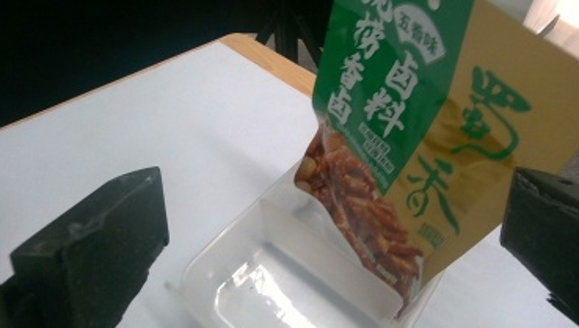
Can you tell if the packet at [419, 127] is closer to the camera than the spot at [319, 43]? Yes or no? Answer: yes
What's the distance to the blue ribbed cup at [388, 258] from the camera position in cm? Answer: I can't answer that: there isn't a blue ribbed cup in the photo.
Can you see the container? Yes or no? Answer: yes
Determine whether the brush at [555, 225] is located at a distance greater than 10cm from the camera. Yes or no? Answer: There isn't a brush in this view.
